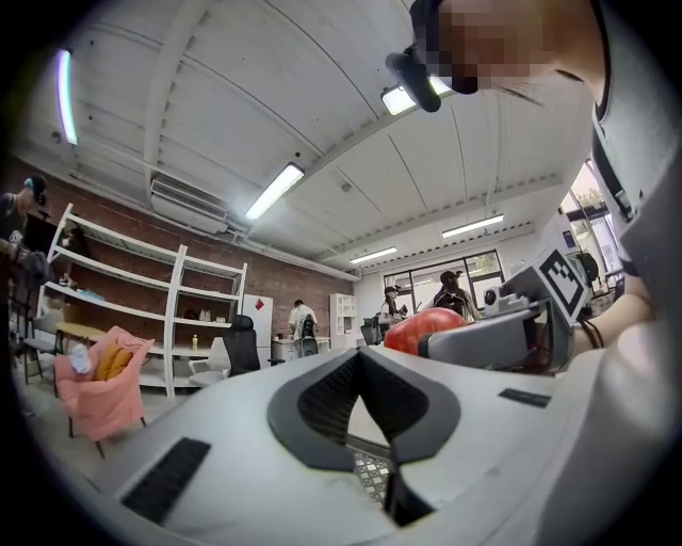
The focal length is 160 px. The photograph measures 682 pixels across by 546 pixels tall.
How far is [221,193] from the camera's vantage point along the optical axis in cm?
163.0

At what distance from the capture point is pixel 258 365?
144.6cm

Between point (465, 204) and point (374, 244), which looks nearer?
point (465, 204)

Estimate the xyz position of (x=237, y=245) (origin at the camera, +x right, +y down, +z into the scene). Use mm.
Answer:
(-1879, -421, 2341)

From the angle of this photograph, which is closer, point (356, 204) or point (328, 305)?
point (356, 204)

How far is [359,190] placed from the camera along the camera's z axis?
1.871 meters

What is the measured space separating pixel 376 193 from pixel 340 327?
304.6cm

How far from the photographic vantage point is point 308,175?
57.09 inches

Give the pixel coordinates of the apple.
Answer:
[422, 325]

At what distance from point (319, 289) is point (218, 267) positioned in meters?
2.347

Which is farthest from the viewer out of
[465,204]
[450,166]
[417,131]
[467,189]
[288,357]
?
[288,357]

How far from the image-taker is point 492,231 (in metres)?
2.819

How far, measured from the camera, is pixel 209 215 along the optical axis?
1683mm

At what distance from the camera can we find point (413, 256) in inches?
154.39

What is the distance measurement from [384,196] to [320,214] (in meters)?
0.965

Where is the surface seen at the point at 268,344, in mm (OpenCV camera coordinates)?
(-1180, 1069, 2050)

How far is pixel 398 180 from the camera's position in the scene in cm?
172.0

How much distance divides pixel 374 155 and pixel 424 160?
54.7 cm
